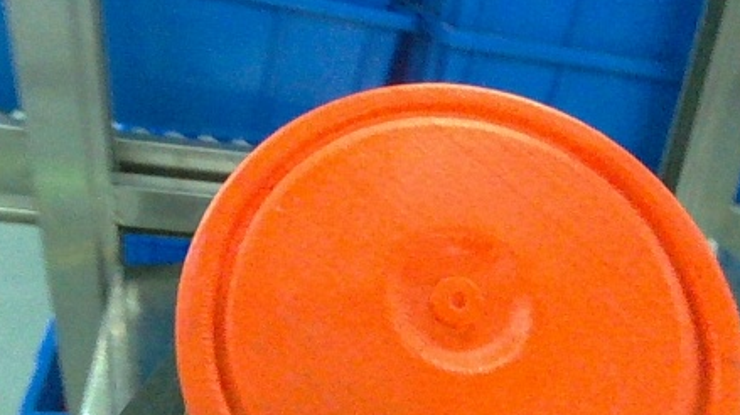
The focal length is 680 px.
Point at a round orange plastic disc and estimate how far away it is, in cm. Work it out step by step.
Location: (459, 334)
Opposite edges: (177, 321), (739, 321)
Apparent size = 739 - 177 = 562 px
Real size ≈ 5.3 cm
Depth = focal length * real size / apparent size = 680 * 5.3 / 562 = 6.4 cm
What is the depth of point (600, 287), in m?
0.06
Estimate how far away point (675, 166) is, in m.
0.70
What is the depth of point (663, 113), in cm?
74.3
